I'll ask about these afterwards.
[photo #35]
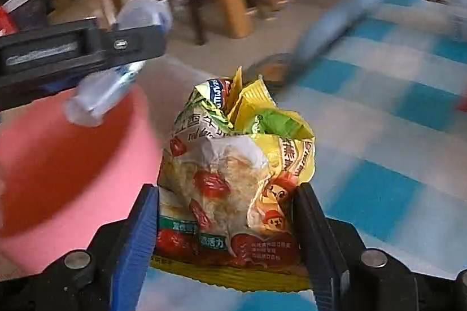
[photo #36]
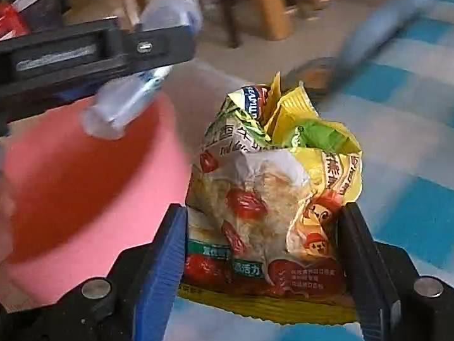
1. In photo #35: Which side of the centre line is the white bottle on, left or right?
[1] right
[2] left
2
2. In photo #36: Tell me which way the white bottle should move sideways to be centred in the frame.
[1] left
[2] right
2
